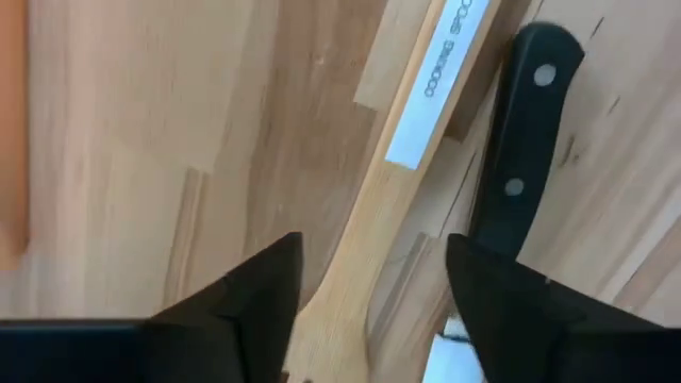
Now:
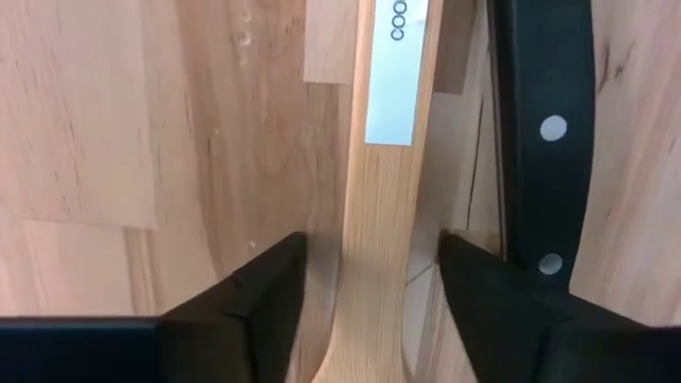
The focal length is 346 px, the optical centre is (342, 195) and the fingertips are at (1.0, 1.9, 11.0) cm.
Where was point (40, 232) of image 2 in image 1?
[122, 157]
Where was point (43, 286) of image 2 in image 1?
[111, 207]
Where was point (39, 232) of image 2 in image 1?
[121, 157]
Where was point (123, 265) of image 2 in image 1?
[180, 198]
